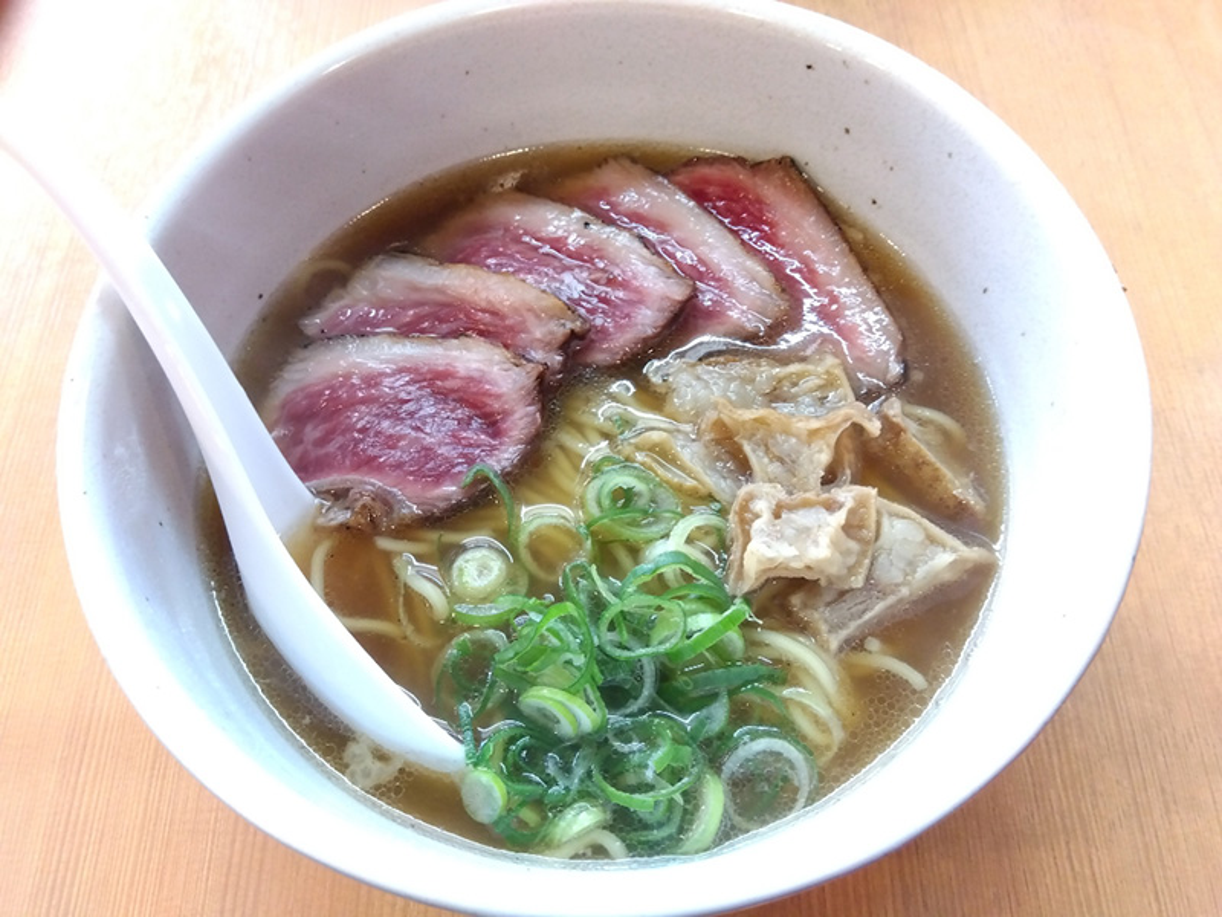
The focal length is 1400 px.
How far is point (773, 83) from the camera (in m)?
0.280
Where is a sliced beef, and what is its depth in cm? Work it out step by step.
Position in the image: (448, 306)
Edge pixels: (329, 297), (582, 321)
Apparent span = sqrt((582 - 329)^2 + (321 - 297)^2) = 254 px
True span ≈ 5.1 cm
Depth = focal length * true span / apparent span = 1400 * 5.1 / 254 = 28.1 cm
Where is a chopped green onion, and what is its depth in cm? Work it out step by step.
Position in the image: (766, 781)
Edge pixels: (729, 815), (805, 749)
Apparent span = sqrt((805 - 729)^2 + (815 - 749)^2) = 101 px
True span ≈ 1.7 cm
Depth = focal length * true span / apparent span = 1400 * 1.7 / 101 = 23.6 cm
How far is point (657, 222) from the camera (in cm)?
29.4
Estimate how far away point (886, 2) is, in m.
0.339
